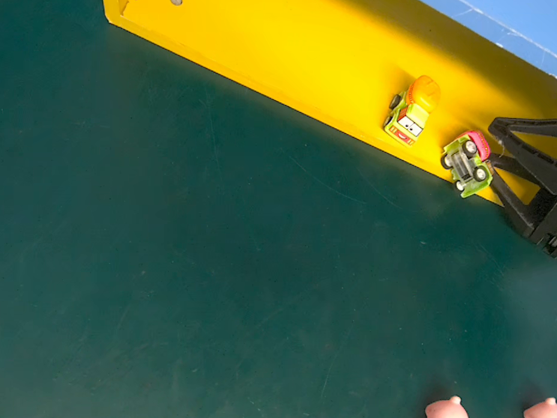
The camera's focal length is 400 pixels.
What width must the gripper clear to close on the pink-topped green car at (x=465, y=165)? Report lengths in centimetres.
3.5 centimetres
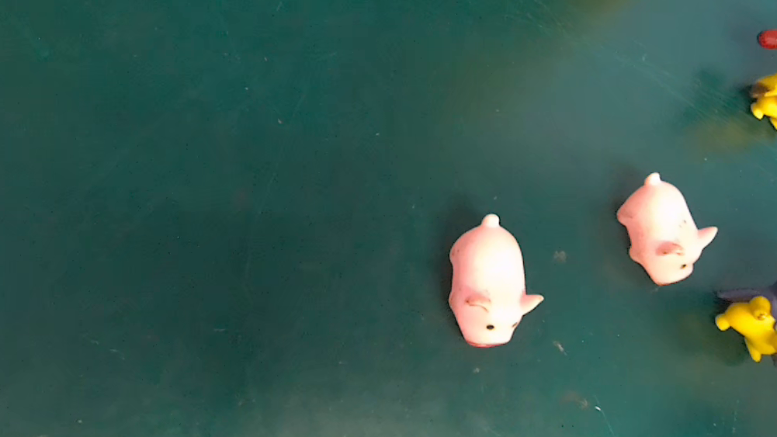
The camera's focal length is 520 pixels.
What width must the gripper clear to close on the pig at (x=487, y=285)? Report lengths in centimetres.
3.2 centimetres
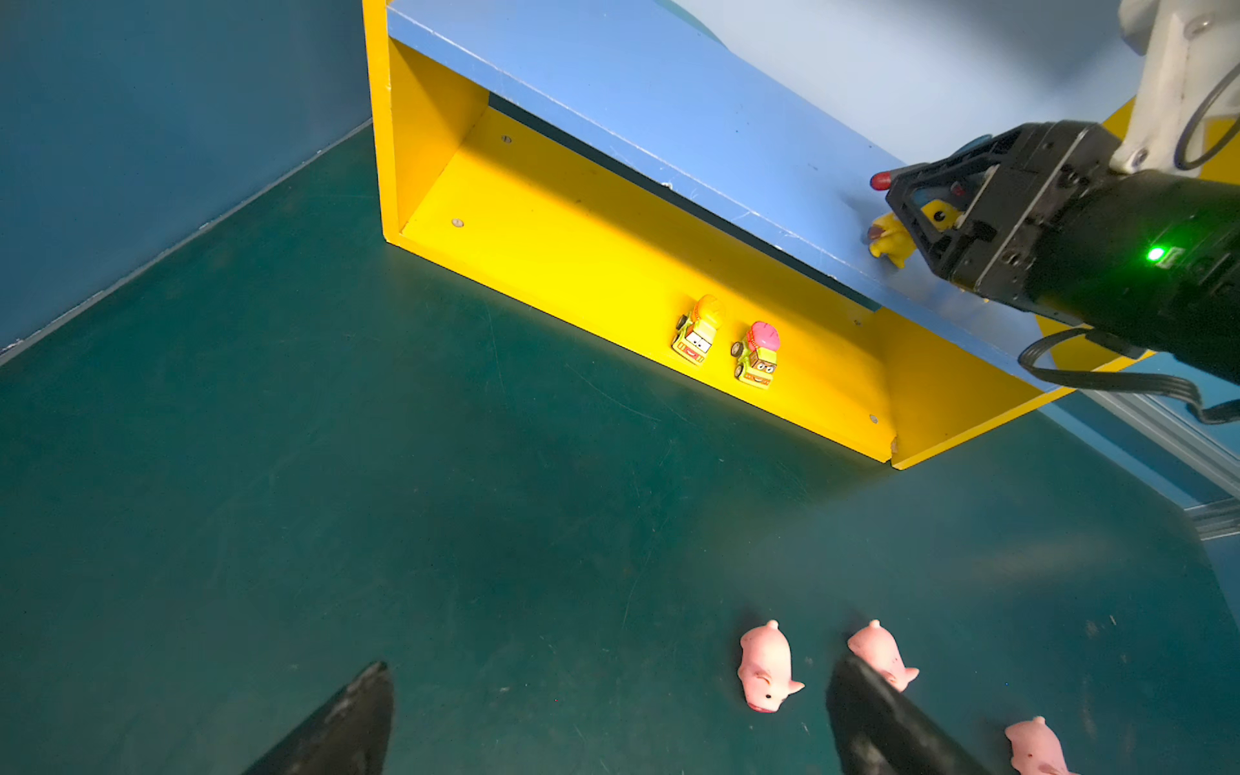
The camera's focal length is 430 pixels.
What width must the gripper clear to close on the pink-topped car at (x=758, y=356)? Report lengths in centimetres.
3.9 centimetres
